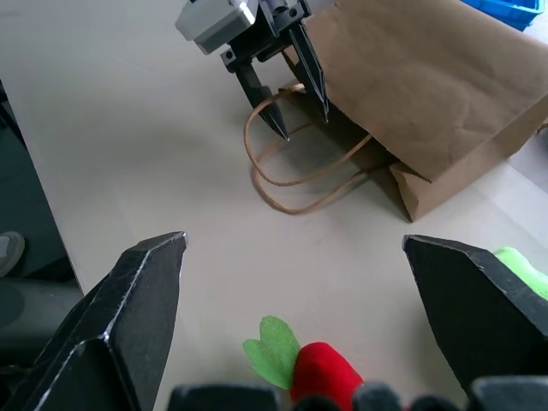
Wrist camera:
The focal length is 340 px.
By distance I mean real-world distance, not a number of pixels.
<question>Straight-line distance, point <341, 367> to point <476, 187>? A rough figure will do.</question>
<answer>About 8 in.</answer>
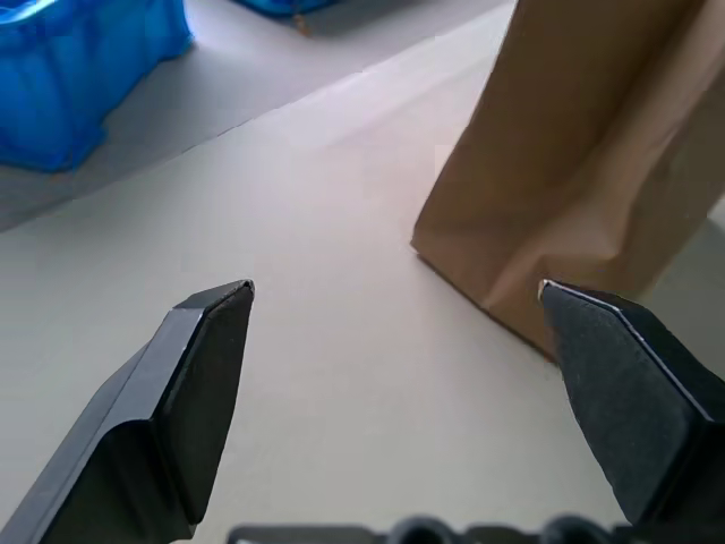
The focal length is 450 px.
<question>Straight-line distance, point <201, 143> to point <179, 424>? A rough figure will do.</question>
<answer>About 10 in.</answer>
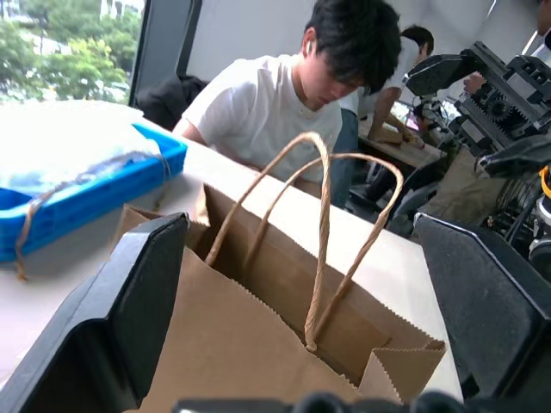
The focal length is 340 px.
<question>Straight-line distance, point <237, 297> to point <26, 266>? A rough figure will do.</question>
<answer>About 10 in.</answer>
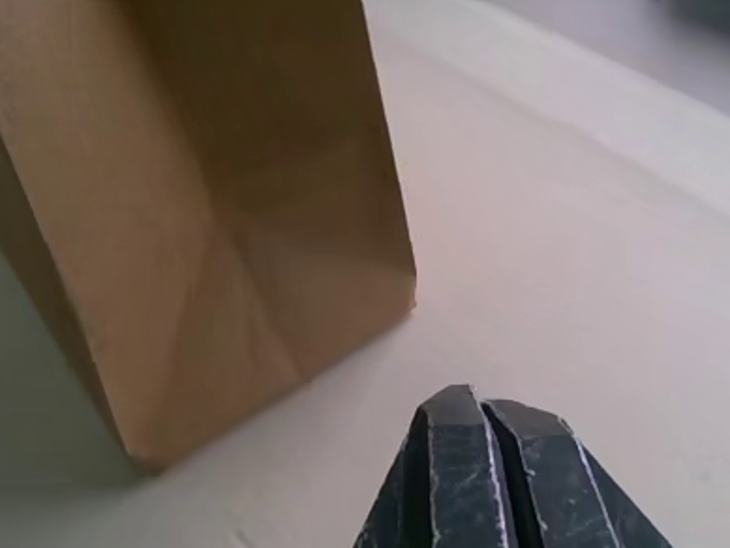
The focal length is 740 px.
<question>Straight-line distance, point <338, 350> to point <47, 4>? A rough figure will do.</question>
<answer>About 4 in.</answer>
